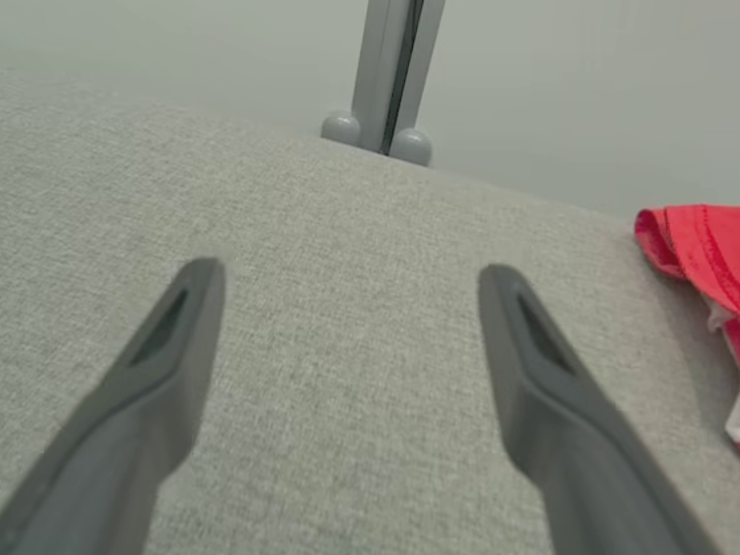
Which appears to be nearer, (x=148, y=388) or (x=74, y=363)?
(x=148, y=388)

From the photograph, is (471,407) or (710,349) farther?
(710,349)

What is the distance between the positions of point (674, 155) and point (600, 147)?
0.06 m

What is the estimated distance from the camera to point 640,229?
1.021 ft

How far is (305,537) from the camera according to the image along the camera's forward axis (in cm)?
15.8

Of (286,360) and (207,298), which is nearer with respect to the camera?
(207,298)

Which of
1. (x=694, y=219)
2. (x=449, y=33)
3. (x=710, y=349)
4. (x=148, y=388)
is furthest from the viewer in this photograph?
(x=449, y=33)

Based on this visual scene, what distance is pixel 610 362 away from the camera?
22.8 centimetres

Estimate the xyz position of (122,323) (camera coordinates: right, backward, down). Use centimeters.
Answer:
(-7.7, -19.7, 1.4)

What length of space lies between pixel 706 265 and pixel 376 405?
0.15 m

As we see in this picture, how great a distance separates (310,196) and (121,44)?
45.4 centimetres

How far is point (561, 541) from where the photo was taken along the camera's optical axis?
74 mm

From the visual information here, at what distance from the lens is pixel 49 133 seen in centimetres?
28.5

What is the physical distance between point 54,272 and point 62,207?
40mm

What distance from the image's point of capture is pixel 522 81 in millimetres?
557

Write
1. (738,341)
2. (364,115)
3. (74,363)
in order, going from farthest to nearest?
(364,115) → (738,341) → (74,363)

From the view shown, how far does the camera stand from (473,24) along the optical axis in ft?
1.77

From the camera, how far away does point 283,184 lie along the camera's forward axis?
0.936ft

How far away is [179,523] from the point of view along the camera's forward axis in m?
0.15

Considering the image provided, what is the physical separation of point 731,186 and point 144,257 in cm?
52.9

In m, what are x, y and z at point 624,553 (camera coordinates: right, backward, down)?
(0.025, -0.064, 0.027)

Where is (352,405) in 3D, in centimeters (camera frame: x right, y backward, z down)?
(-0.5, -19.0, 3.7)

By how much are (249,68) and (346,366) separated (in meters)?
0.48
